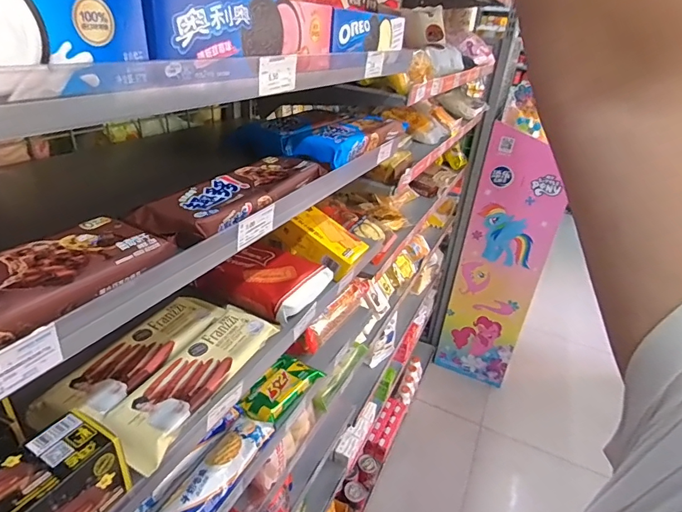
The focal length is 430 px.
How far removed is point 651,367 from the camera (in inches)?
8.99

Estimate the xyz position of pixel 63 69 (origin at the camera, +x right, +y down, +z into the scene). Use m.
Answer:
(-0.130, -0.087, 0.200)

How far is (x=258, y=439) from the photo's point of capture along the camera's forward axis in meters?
0.526

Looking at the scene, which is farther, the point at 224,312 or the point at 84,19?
the point at 224,312

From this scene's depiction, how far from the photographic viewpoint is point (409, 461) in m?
1.621

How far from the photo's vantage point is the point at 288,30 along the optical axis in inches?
13.62

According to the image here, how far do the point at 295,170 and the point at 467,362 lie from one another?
1671 mm

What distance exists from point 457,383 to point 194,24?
1.831 meters

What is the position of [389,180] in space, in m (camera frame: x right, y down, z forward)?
(0.083, -0.130, 0.737)

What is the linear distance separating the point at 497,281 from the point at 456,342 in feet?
1.176

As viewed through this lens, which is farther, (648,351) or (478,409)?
(478,409)

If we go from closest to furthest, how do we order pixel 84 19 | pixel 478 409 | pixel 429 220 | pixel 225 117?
1. pixel 84 19
2. pixel 225 117
3. pixel 429 220
4. pixel 478 409

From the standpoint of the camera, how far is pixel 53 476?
0.913 feet

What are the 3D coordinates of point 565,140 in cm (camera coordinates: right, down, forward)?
(13.1, -6.7, 24.7)

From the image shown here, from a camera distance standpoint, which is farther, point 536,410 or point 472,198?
point 536,410

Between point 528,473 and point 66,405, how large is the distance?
174.1cm

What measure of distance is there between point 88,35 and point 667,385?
13.50 inches

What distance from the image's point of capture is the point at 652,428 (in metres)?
0.234

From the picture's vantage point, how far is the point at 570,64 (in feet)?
0.777

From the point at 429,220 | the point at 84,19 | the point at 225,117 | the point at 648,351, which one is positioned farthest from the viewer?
the point at 429,220

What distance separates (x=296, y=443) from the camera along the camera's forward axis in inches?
27.09

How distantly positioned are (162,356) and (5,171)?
272mm

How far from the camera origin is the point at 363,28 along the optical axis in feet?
1.506
